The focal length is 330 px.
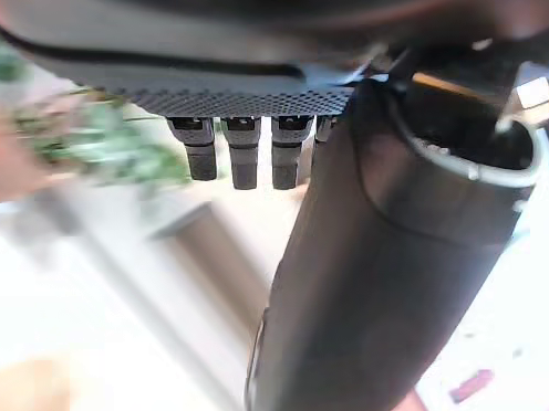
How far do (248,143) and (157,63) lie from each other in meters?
0.096

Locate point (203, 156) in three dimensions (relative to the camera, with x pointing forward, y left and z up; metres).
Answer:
(0.152, 0.033, 0.022)

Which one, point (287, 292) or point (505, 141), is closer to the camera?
point (505, 141)

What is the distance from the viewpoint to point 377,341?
0.080m

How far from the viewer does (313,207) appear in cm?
7.7

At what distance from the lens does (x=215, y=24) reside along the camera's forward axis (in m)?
0.052

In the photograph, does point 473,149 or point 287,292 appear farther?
point 287,292

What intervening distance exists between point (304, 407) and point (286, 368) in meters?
0.013

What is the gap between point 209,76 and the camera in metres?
0.064

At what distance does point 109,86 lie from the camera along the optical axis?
2.67 inches

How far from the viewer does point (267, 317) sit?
100 millimetres

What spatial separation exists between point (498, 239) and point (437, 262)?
0.036 ft

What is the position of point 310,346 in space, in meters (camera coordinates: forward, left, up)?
(0.084, -0.009, -0.035)

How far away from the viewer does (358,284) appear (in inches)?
2.88

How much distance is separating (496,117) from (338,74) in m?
0.028

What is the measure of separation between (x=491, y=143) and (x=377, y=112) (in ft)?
0.069

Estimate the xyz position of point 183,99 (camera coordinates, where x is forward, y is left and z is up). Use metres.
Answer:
(0.079, 0.022, 0.025)

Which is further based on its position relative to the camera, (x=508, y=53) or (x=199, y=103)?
(x=199, y=103)

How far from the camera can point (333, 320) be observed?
3.12 inches

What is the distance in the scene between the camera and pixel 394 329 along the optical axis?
0.078m
